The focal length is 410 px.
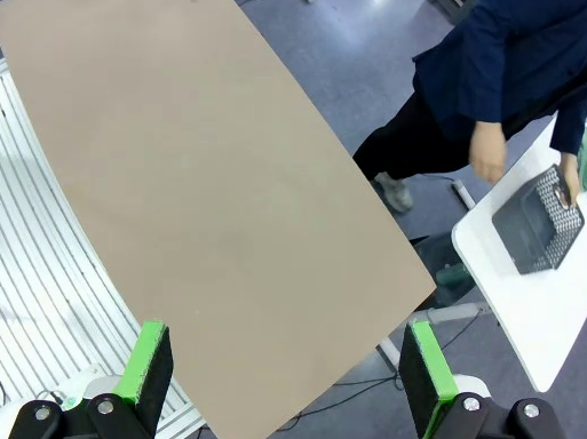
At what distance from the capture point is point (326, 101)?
84.78 inches

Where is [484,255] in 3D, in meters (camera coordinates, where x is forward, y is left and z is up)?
(1.045, -0.520, -0.097)

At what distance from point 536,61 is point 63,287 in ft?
4.005

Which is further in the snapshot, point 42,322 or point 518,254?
point 518,254

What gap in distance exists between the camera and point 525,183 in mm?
1141

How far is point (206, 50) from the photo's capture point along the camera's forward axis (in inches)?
36.16

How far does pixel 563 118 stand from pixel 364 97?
4.374 ft

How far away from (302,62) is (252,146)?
148.7cm

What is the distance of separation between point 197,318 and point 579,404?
9.514 ft

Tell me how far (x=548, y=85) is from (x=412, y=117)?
48.3 cm

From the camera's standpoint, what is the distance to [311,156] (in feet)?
3.052

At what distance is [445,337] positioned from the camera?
1967 mm

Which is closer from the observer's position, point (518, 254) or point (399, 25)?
point (518, 254)

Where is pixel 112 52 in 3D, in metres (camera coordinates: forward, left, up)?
(0.833, 0.409, 0.385)

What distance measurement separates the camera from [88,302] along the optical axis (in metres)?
0.796

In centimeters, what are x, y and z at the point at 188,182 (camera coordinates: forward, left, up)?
(80.9, 21.0, 7.5)

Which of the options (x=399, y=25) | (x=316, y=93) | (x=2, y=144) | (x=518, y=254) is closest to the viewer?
(x=2, y=144)

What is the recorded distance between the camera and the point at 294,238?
33.63 inches

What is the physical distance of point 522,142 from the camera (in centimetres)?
275.0

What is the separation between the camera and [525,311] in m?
1.050

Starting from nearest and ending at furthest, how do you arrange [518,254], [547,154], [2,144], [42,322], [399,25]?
[42,322]
[2,144]
[518,254]
[547,154]
[399,25]

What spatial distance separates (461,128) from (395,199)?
36.43 inches
